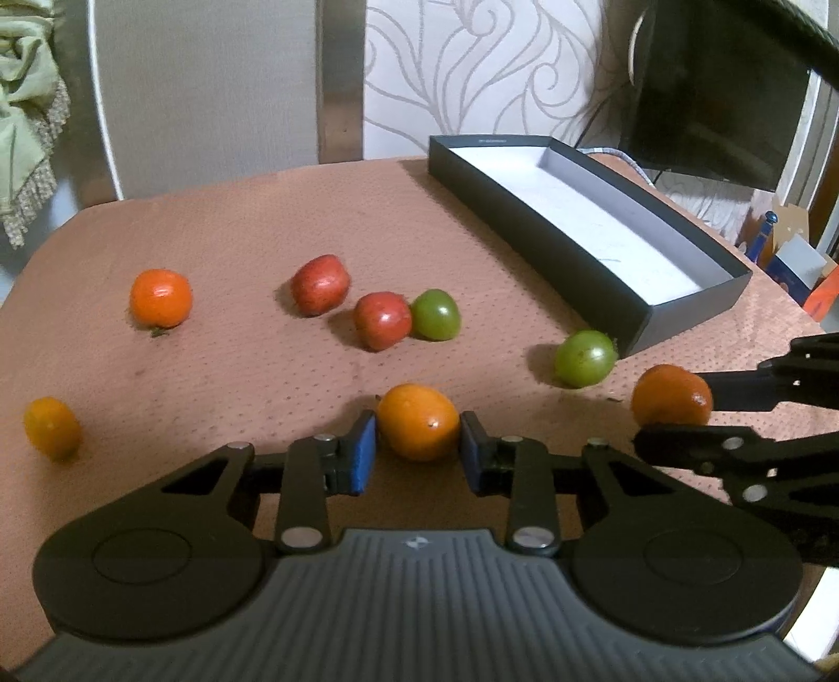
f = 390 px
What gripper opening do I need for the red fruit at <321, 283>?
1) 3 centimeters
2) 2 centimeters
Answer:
1)
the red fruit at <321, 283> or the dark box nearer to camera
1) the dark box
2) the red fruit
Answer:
2)
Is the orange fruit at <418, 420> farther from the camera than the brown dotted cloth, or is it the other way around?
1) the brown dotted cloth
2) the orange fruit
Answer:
1)
